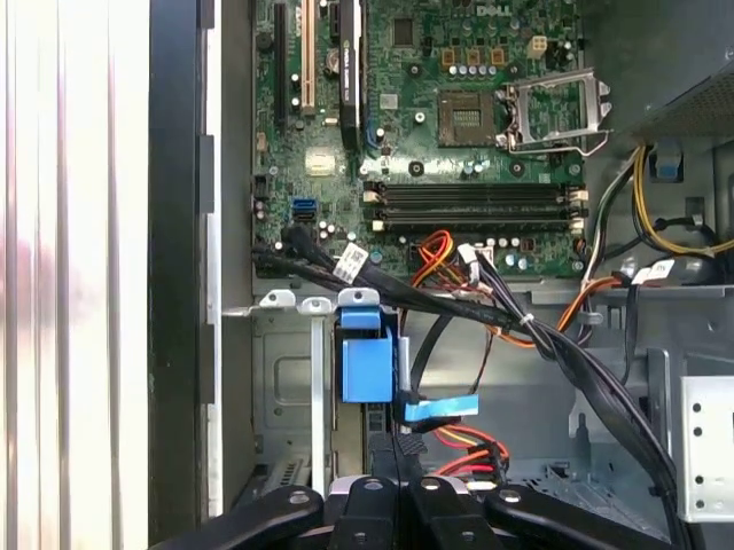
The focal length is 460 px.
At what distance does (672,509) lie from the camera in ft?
0.69

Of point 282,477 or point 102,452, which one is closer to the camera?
point 282,477

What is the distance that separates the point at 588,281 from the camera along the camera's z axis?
0.32m

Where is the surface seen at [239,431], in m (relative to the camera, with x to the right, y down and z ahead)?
(-0.079, 0.096, 0.287)

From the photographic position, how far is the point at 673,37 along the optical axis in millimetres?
249

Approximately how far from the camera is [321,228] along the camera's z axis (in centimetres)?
32.8

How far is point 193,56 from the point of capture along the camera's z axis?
0.18 meters

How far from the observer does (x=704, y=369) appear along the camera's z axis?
0.715 feet

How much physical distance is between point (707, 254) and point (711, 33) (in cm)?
13.5

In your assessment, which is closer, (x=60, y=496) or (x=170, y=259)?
(x=170, y=259)

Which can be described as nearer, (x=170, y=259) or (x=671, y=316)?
(x=170, y=259)

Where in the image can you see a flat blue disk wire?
[442,407]

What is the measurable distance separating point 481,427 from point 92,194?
13.77 inches

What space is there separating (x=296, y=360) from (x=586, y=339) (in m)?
0.21

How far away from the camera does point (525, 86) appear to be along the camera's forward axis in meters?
0.33

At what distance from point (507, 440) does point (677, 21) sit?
0.29 metres

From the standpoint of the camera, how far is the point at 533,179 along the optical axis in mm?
336

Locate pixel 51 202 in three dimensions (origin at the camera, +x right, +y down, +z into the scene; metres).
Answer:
(-0.243, -0.061, 0.350)
